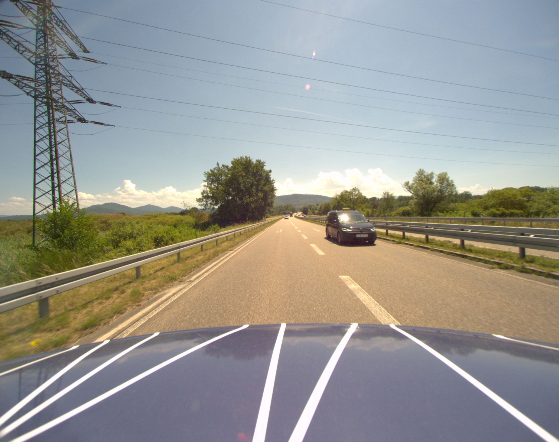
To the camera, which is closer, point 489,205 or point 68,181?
point 68,181

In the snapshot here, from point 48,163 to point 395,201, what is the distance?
234ft

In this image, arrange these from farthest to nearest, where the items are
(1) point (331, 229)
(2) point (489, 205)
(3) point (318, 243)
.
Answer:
1. (2) point (489, 205)
2. (1) point (331, 229)
3. (3) point (318, 243)

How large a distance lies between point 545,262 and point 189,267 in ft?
36.3

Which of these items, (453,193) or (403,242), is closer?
(403,242)

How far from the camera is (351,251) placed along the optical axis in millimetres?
9413

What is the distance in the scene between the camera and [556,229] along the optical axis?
15.0 m

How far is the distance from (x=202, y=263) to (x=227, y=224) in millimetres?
41934

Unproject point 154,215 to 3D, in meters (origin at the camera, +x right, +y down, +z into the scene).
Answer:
(-24.47, -1.12, 41.88)

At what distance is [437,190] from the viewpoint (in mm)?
42639

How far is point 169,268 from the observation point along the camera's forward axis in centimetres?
690

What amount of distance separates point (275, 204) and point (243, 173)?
58.0 ft

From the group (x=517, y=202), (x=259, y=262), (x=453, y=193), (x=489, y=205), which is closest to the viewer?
(x=259, y=262)

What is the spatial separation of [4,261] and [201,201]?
34.2m

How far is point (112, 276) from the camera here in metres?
4.45

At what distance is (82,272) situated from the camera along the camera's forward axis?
868cm

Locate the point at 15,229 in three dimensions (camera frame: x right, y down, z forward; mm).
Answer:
(-37584, 1226, 30936)

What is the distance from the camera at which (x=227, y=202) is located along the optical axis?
158ft

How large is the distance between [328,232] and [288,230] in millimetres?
10656

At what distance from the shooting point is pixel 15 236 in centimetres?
2767

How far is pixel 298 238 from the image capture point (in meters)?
15.5

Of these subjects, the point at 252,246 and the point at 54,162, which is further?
the point at 54,162

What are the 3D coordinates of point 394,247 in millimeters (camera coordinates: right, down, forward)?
(5602, 1299, 10198)
